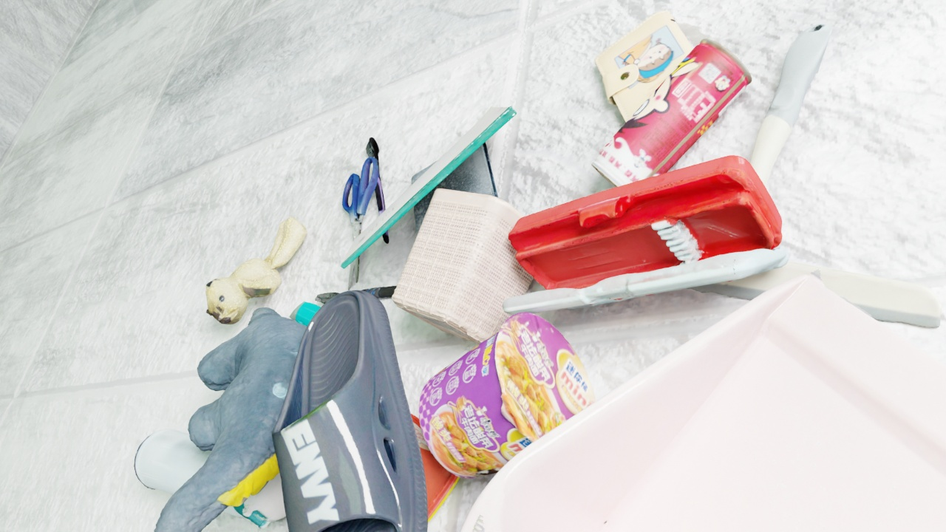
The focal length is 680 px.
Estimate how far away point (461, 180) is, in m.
0.711
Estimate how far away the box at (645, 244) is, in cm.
48.4
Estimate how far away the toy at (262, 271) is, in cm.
83.5
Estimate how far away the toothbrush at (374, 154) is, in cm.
81.2
